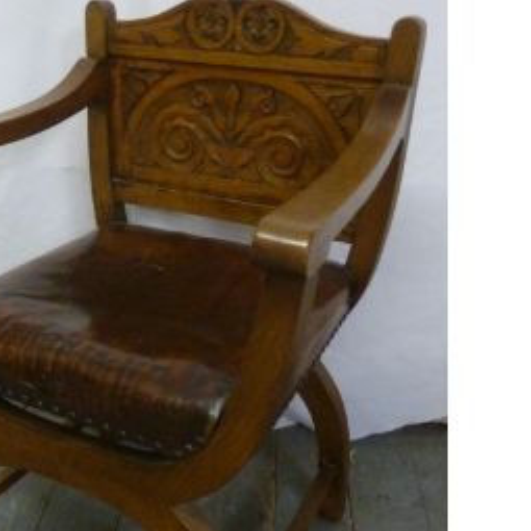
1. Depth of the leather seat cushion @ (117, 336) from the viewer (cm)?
around 126.1 centimeters
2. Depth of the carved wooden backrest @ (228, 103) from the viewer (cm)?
around 147.3 centimeters
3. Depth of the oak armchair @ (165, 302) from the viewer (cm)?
around 134.6 centimeters
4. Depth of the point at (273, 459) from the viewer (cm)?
around 190.8 centimeters
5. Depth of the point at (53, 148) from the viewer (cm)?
around 179.4 centimeters
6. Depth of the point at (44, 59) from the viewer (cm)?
around 170.8 centimeters
